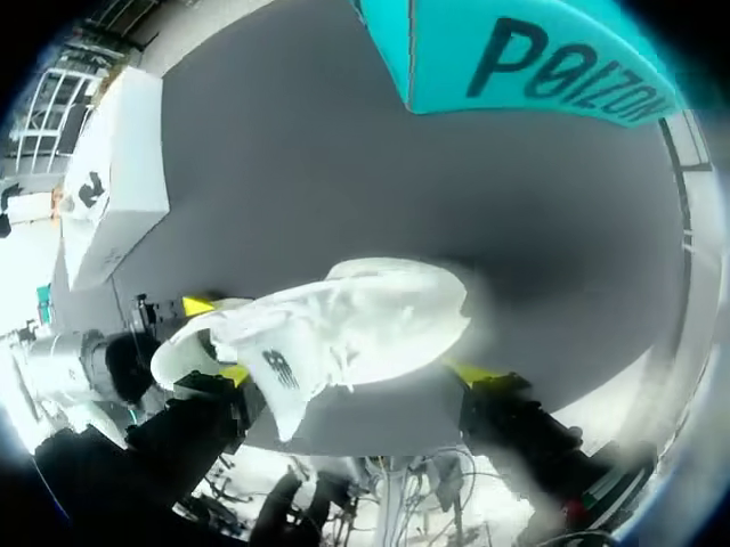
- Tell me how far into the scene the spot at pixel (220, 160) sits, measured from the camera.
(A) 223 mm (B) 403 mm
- (A) 223 mm
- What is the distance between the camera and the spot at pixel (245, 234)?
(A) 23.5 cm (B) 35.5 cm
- (A) 23.5 cm
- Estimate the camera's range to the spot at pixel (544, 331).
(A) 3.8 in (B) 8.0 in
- (B) 8.0 in
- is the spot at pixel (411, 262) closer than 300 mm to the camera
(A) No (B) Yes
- (B) Yes
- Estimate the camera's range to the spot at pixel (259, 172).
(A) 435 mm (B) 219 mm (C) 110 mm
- (B) 219 mm
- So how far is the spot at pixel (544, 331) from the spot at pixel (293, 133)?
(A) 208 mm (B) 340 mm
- (B) 340 mm
